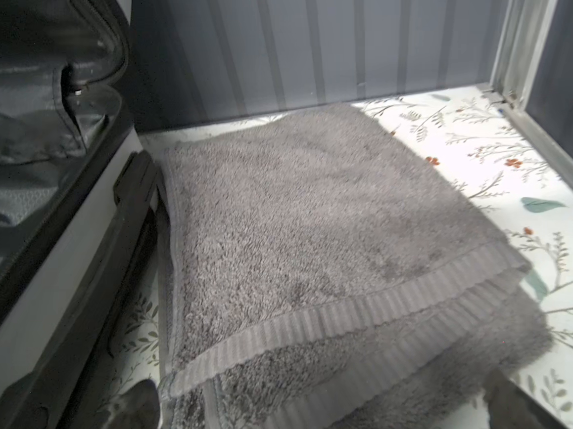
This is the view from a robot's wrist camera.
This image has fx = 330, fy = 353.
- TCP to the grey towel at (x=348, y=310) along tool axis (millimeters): 80
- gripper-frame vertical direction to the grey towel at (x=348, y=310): down
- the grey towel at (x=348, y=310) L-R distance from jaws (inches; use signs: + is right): 0.6
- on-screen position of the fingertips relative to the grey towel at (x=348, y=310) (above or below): below
